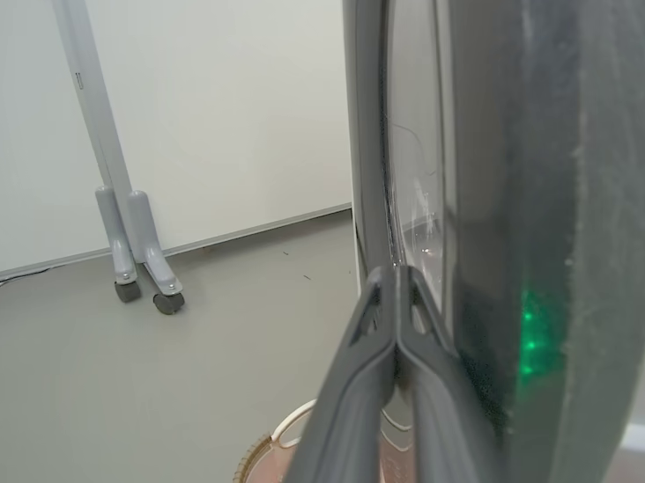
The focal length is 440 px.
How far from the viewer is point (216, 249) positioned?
1333mm

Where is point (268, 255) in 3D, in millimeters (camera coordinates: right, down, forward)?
(-152, 40, 1235)

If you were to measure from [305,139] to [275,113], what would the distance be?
0.349 feet

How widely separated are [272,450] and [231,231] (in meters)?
0.795

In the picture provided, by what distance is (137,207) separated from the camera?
3.444ft

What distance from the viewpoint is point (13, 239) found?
1061mm

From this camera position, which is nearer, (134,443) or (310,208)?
(134,443)

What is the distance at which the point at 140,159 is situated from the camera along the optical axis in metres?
1.051

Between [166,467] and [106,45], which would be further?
[106,45]

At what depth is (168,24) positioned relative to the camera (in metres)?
1.030

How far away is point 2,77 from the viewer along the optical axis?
1003 millimetres

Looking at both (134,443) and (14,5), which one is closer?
(134,443)

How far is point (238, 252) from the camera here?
4.219 feet

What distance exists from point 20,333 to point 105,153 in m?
0.428

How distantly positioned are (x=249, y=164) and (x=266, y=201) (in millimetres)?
106

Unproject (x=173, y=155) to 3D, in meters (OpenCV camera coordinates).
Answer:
(-0.348, -0.201, 1.084)

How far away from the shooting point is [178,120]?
107.7 centimetres

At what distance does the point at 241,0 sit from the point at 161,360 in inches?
33.09

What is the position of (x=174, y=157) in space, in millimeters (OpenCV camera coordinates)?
(-345, -195, 1086)

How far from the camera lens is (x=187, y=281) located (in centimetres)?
114.1

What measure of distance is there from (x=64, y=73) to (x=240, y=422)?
838 millimetres
